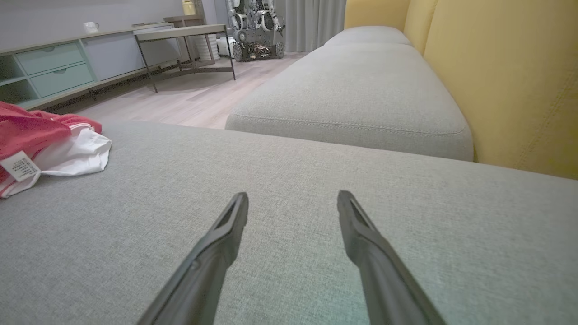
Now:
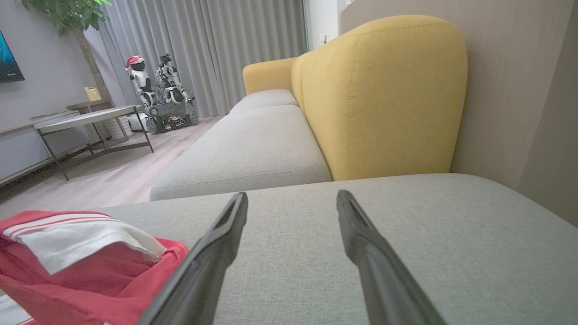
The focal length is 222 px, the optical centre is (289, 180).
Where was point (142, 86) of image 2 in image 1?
[236, 7]
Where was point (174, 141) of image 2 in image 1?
[256, 71]
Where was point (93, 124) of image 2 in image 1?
[184, 40]
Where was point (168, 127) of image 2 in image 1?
[252, 56]
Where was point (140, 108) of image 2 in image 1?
[230, 31]
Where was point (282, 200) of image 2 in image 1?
[445, 184]
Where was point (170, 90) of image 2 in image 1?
[262, 14]
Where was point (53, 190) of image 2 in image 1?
[143, 99]
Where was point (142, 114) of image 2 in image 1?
[230, 38]
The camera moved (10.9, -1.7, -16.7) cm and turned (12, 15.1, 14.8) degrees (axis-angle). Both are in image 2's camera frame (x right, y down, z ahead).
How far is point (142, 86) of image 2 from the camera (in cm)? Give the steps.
In image 1: (236, 7)
Lens distortion: small
With the camera's turn undone = (236, 7) rotated by (-12, -15.1, -14.8) degrees = (142, 82)
Parallax in y = 82 - 86 = -4 px, too small to triangulate
Depth by eye ≈ 319.1 cm
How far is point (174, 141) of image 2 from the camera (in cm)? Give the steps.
In image 1: (256, 71)
Lens distortion: small
With the camera's turn undone = (256, 71) rotated by (-12, -15.1, -14.8) degrees = (175, 136)
Parallax in y = 136 - 141 = -5 px, too small to triangulate
Depth by eye ≈ 258.9 cm
